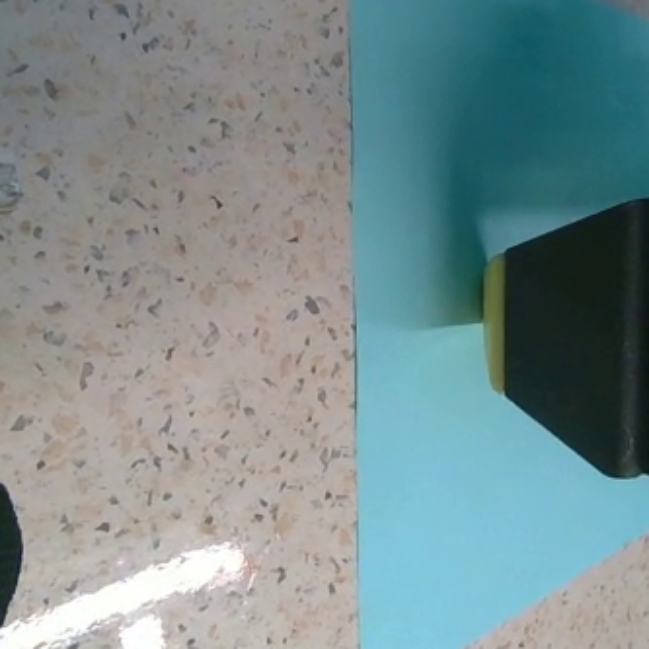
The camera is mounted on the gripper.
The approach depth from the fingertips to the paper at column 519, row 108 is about 15.9 cm.
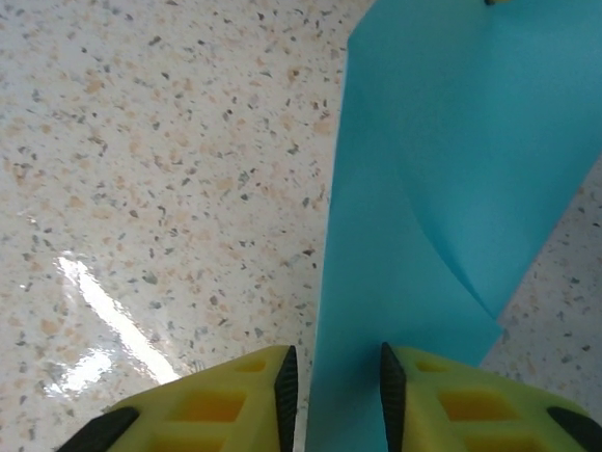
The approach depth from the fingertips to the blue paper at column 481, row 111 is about 6.0 cm.
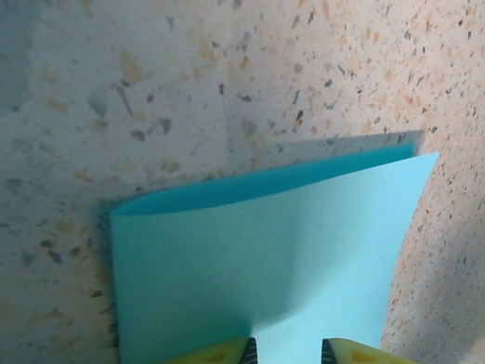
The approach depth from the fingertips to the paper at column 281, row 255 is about 0.9 cm.
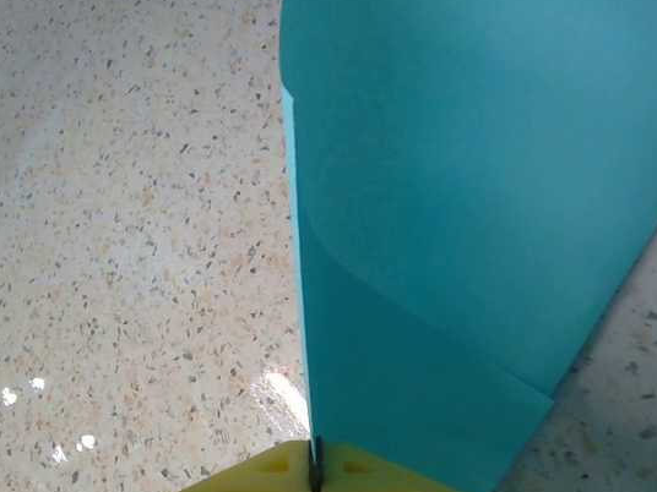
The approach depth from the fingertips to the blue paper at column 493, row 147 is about 5.0 cm.
